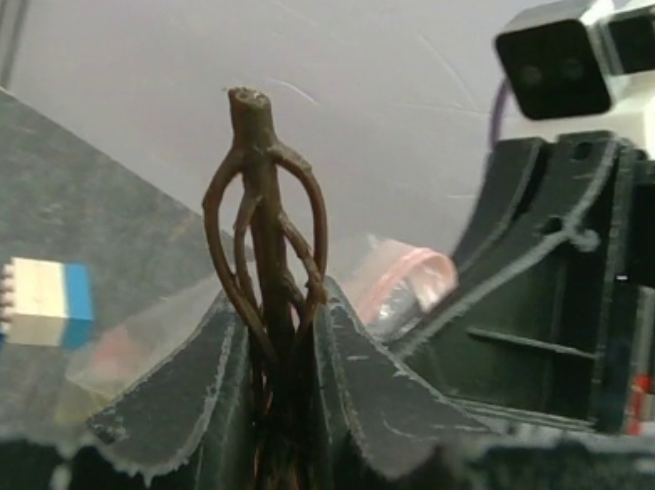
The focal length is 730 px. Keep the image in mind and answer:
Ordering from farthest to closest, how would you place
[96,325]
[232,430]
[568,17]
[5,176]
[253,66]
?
[253,66] > [5,176] > [96,325] > [568,17] > [232,430]

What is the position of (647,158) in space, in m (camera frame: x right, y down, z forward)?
(0.114, -0.031, 0.263)

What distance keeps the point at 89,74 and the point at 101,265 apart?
11.27 inches

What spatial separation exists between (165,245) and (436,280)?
527 mm

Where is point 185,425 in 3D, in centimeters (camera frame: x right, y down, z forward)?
(-1.5, 1.9, 7.8)

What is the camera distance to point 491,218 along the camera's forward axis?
25.8 cm

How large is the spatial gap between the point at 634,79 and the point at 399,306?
0.455 feet

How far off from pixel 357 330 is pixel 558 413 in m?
0.15

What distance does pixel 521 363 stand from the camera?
23.8 centimetres

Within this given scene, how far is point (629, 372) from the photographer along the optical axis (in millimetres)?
236

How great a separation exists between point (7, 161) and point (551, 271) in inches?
24.30

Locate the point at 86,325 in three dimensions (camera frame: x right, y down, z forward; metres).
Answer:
(-0.184, 0.061, 0.547)

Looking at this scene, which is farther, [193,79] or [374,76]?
[193,79]

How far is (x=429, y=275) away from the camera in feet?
0.74

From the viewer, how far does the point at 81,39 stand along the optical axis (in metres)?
0.81

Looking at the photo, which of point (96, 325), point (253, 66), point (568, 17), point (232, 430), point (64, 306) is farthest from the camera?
point (253, 66)

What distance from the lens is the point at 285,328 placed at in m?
0.12

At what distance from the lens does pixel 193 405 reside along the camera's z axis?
85 millimetres

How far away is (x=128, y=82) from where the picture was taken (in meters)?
0.81

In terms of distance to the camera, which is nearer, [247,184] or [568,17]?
[247,184]

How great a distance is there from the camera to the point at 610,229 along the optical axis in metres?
0.25

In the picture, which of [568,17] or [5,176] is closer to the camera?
[568,17]

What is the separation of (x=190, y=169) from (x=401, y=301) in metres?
0.64
